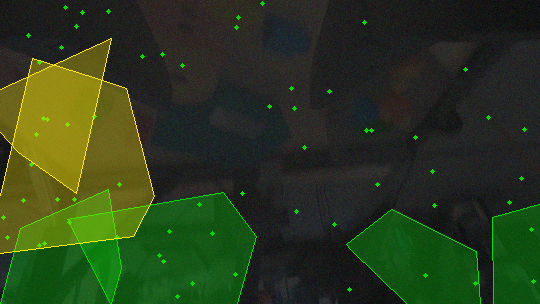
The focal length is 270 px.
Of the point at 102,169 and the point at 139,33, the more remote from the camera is the point at 102,169.
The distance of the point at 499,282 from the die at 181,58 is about 464.1 centimeters.
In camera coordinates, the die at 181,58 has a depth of 25.9 centimeters.
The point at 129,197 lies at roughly 68.0 centimeters from the camera.
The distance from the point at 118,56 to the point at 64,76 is 37.0 centimeters.
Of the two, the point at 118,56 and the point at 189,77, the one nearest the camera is the point at 118,56.
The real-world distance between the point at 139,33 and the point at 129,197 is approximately 68.9 centimeters.
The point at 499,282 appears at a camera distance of 337.3 centimeters.
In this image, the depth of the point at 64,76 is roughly 35.7 centimeters.
